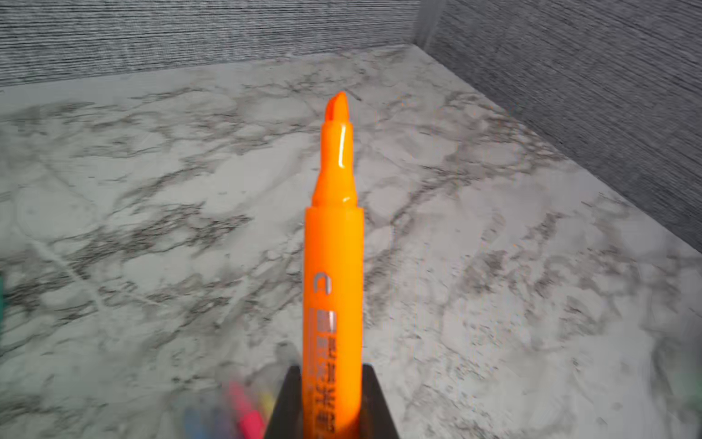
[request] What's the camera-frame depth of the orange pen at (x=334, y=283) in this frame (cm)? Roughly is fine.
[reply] 7 centimetres
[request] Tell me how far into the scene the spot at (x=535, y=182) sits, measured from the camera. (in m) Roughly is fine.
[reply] 0.50 metres
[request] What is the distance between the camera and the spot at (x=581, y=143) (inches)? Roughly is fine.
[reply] 24 inches
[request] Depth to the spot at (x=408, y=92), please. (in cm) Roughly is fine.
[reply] 59 centimetres
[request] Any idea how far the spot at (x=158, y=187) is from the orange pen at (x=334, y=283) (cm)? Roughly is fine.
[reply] 33 centimetres
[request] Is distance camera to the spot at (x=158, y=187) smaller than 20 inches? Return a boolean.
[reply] true
